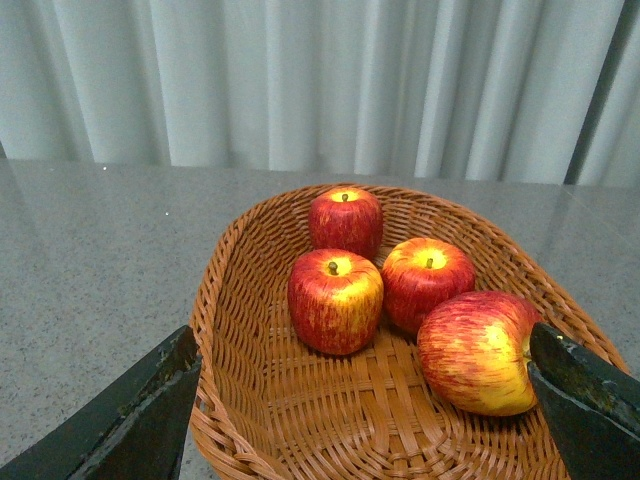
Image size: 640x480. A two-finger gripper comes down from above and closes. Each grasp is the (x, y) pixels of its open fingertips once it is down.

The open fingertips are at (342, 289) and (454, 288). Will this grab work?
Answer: No

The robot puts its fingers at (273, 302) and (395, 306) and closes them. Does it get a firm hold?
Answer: Yes

